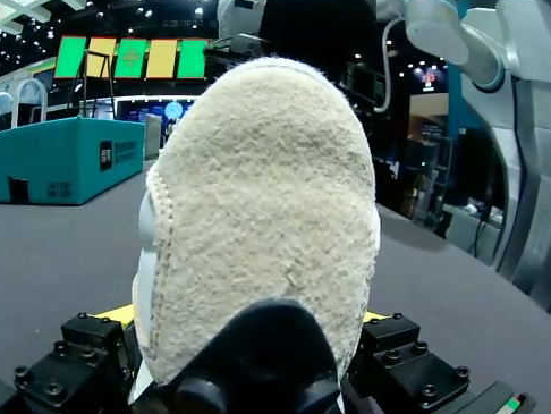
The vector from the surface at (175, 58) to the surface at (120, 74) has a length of 5 ft.
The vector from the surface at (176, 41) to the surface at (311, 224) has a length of 23 ft.
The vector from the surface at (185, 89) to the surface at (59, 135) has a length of 21 ft.
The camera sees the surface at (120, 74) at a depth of 15 ft.
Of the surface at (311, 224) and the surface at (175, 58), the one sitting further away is the surface at (175, 58).
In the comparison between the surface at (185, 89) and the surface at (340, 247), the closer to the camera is the surface at (340, 247).
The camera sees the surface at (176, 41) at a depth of 16 ft.
